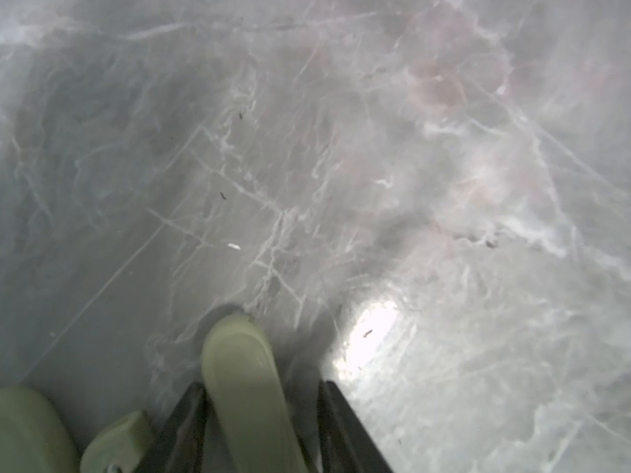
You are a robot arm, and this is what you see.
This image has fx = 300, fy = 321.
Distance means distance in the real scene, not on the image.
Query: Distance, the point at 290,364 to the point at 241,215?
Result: 1.8 in
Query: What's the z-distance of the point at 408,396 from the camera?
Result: 3.9 in
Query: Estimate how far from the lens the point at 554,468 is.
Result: 4.2 in
